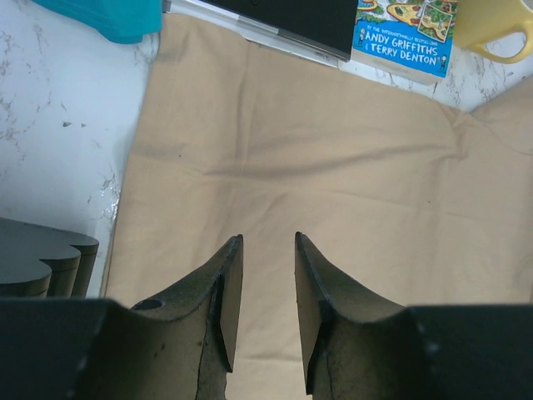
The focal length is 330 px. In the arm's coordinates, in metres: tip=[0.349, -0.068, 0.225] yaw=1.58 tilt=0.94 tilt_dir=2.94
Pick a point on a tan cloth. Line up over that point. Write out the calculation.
Tan cloth: at (265, 145)
Spot straight below the gripper: (215, 224)
Gap right in the picture ~ 0.055 m
Gap up in the picture ~ 0.087 m
Picture right, in the arm's axes = (cos(yaw), sin(yaw)) = (cos(1.58), sin(1.58)) = (-0.009, 1.000)
Picture up, in the arm's axes = (-sin(yaw), cos(yaw)) = (-1.000, -0.009)
Move = gap right * picture right + gap up * picture up = 0.055 * (-0.009, 1.000) + 0.087 * (-1.000, -0.009) = (-0.087, 0.054) m
Goal = tip + move = (0.349, -0.068) + (-0.087, 0.054) = (0.262, -0.014) m
Length of the move = sqrt((-0.087)**2 + 0.054**2) = 0.102 m
Lined up to begin with (within 0.02 m)? 0.102 >= 0.02, so no
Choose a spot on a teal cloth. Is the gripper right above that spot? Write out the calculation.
Teal cloth: at (122, 21)
Spot straight below the gripper: (215, 224)
Gap right in the picture ~ -0.088 m
Gap up in the picture ~ 0.183 m
Picture right, in the arm's axes = (cos(yaw), sin(yaw)) = (cos(1.58), sin(1.58)) = (-0.009, 1.000)
Picture up, in the arm's axes = (-sin(yaw), cos(yaw)) = (-1.000, -0.009)
Move = gap right * picture right + gap up * picture up = -0.088 * (-0.009, 1.000) + 0.183 * (-1.000, -0.009) = (-0.182, -0.090) m
Goal = tip + move = (0.349, -0.068) + (-0.182, -0.090) = (0.167, -0.158) m
Length of the move = sqrt((-0.182)**2 + (-0.090)**2) = 0.203 m
Lined up (within 0.02 m)? 0.203 >= 0.02, so no
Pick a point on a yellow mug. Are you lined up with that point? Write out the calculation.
Yellow mug: at (484, 21)
Spot straight below the gripper: (215, 224)
Gap right in the picture ~ 0.302 m
Gap up in the picture ~ 0.235 m
Picture right, in the arm's axes = (cos(yaw), sin(yaw)) = (cos(1.58), sin(1.58)) = (-0.009, 1.000)
Picture up, in the arm's axes = (-sin(yaw), cos(yaw)) = (-1.000, -0.009)
Move = gap right * picture right + gap up * picture up = 0.302 * (-0.009, 1.000) + 0.235 * (-1.000, -0.009) = (-0.238, 0.300) m
Goal = tip + move = (0.349, -0.068) + (-0.238, 0.300) = (0.111, 0.232) m
Length of the move = sqrt((-0.238)**2 + 0.300**2) = 0.383 m
Lined up (within 0.02 m)? 0.383 >= 0.02, so no
